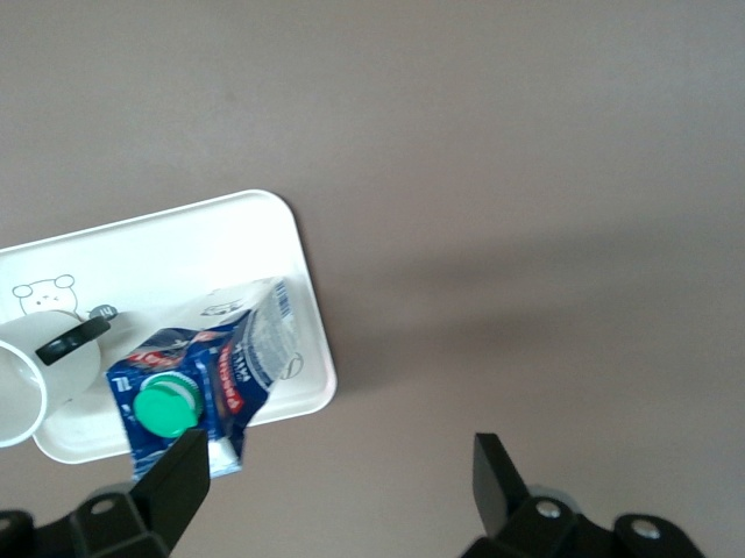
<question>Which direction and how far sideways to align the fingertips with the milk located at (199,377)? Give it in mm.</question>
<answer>Left: 83 mm.</answer>
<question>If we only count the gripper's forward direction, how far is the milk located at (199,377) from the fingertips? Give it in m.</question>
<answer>0.078 m.</answer>
